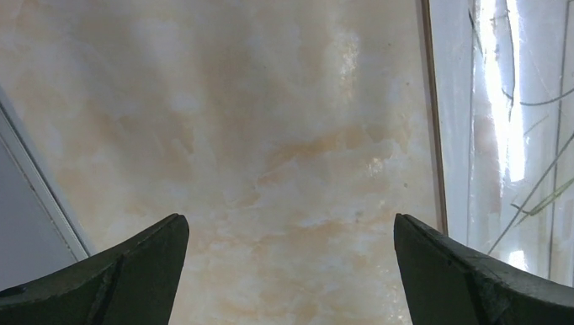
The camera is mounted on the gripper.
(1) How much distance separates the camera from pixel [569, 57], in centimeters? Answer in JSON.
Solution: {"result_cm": 16}
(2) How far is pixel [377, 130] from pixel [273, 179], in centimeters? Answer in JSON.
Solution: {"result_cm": 6}
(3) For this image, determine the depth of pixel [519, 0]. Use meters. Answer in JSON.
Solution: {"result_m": 0.15}
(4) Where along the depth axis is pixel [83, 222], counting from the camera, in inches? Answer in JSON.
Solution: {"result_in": 8}
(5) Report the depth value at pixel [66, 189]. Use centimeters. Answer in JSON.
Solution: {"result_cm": 21}
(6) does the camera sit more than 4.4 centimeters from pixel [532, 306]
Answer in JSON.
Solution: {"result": true}
